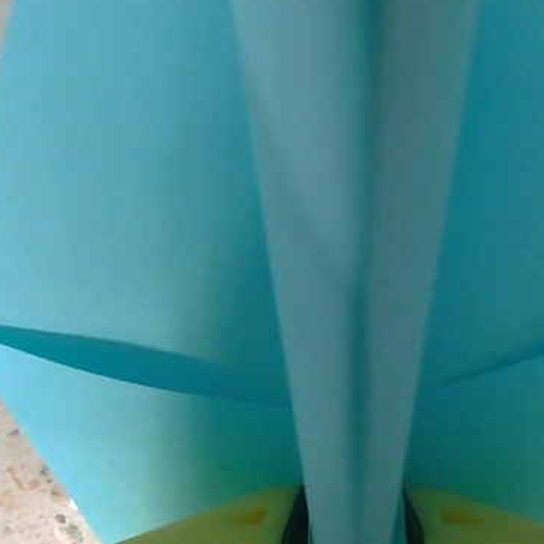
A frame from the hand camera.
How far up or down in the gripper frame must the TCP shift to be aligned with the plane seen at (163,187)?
5.1 centimetres up
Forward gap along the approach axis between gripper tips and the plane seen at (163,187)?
roughly 0.7 centimetres
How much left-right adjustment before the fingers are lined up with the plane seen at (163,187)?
2.5 centimetres to the left
